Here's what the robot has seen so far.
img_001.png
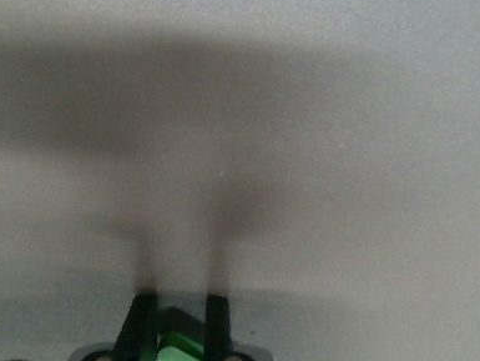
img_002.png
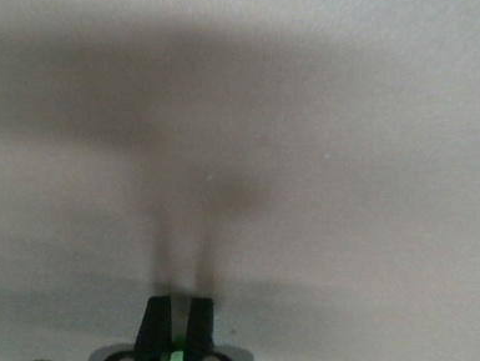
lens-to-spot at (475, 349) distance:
18 cm
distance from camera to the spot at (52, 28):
13 cm
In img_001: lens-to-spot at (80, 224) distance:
15 cm
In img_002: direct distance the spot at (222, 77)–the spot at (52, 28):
5 cm
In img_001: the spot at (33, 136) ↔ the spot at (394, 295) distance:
12 cm
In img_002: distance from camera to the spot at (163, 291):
16 cm
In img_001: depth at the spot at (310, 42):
13 cm
